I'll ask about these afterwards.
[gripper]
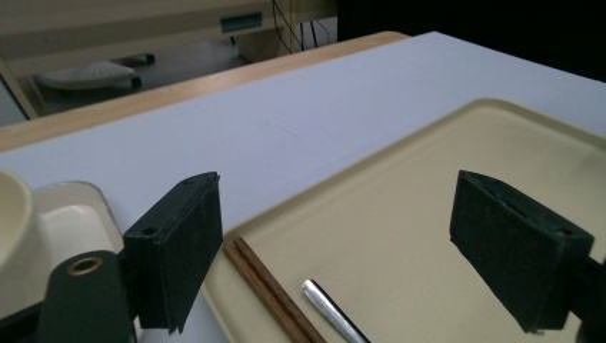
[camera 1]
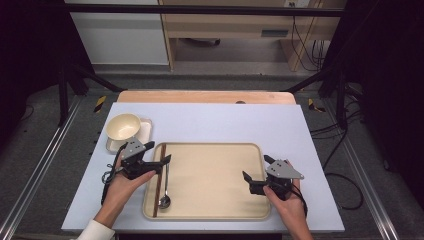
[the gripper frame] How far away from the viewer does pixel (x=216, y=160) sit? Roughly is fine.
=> Approximately 0.28 metres.
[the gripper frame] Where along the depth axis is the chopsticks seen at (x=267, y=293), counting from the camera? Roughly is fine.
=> Approximately 0.17 metres.
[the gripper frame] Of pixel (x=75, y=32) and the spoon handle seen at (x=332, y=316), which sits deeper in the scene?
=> Pixel (x=75, y=32).
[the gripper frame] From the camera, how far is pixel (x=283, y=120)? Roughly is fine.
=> Approximately 0.33 metres.
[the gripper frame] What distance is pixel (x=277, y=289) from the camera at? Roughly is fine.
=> Approximately 0.18 metres.
